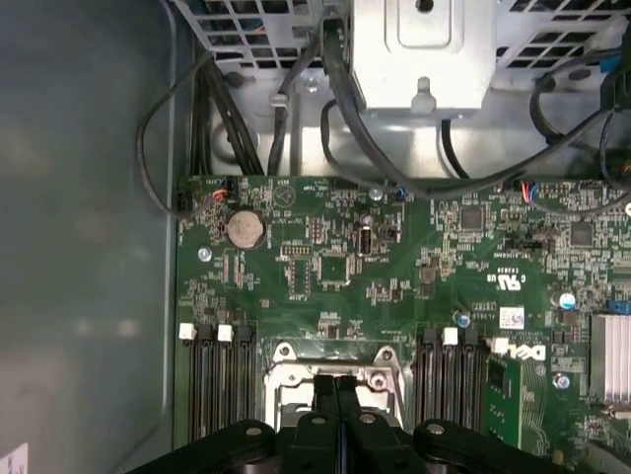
### Horizontal direction for moving the coin battery to the green motherboard at <394, 286>? (left/right)
A: left
B: right
B

### In this gripper camera view, is the coin battery narrow enough to fit between fingers that open to 0.4 inches?
A: Yes
B: No
B

